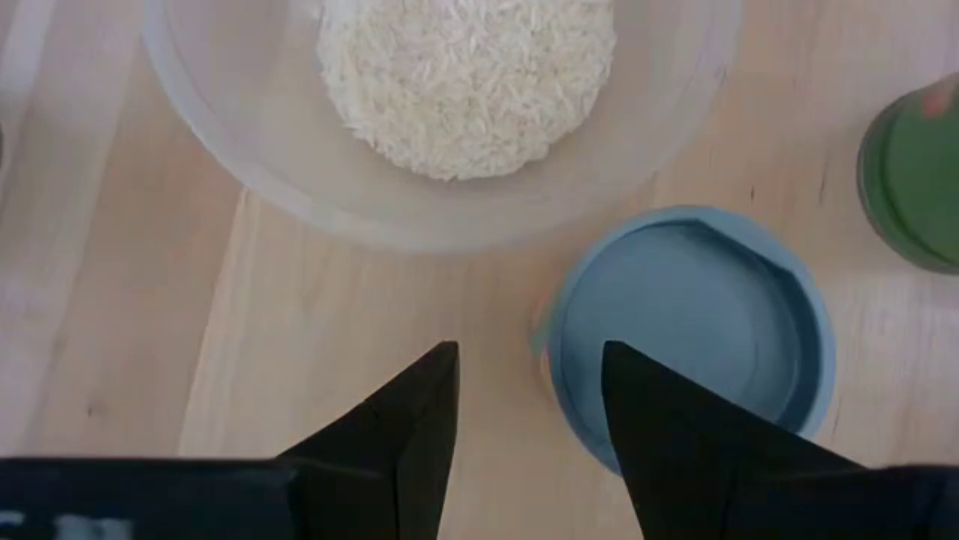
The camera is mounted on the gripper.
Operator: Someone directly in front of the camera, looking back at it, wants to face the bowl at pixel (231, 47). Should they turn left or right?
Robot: right
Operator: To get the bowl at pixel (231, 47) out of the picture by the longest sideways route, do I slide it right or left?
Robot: right
